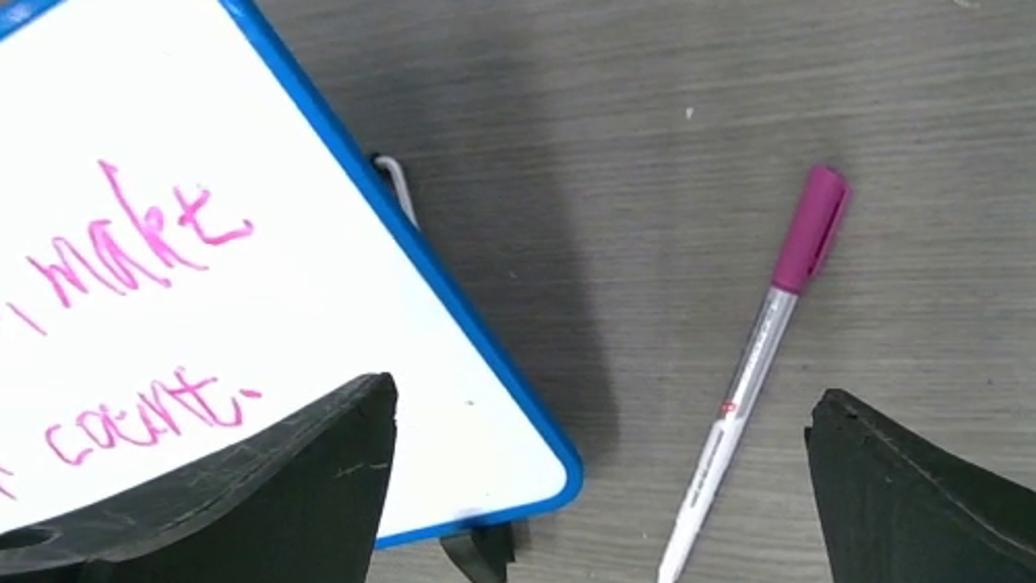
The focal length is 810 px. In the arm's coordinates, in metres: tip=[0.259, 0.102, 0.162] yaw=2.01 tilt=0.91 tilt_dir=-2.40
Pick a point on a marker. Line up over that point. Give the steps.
Marker: pixel (824, 203)
Spot straight below the gripper: (751, 349)
Offset right in the picture ≈ 0.024 m
Offset up in the picture ≈ 0.049 m
Picture right, in the arm's axes = (cos(yaw), sin(yaw)) = (cos(2.01), sin(2.01)) = (-0.425, 0.905)
Picture up, in the arm's axes = (-sin(yaw), cos(yaw)) = (-0.905, -0.425)
Move = offset right · picture right + offset up · picture up = 0.024 · (-0.425, 0.905) + 0.049 · (-0.905, -0.425) = (-0.055, 0.001) m
Goal = tip + move = (0.259, 0.102) + (-0.055, 0.001) = (0.204, 0.103) m
Length of the move = √((-0.055)² + 0.001²) = 0.055 m
Already lined up (within 0.02 m)? 0.055 ≥ 0.02, so no
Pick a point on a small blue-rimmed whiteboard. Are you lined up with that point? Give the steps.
Small blue-rimmed whiteboard: pixel (180, 253)
Spot straight below the gripper: (751, 349)
Offset right in the picture ≈ -0.145 m
Offset up in the picture ≈ 0.030 m
Picture right, in the arm's axes = (cos(yaw), sin(yaw)) = (cos(2.01), sin(2.01)) = (-0.425, 0.905)
Picture up, in the arm's axes = (-sin(yaw), cos(yaw)) = (-0.905, -0.425)
Move = offset right · picture right + offset up · picture up = -0.145 · (-0.425, 0.905) + 0.030 · (-0.905, -0.425) = (0.034, -0.144) m
Goal = tip + move = (0.259, 0.102) + (0.034, -0.144) = (0.293, -0.042) m
Length of the move = √(0.034² + (-0.144)²) = 0.148 m
Lined up (within 0.02 m)? 0.148 ≥ 0.02, so no
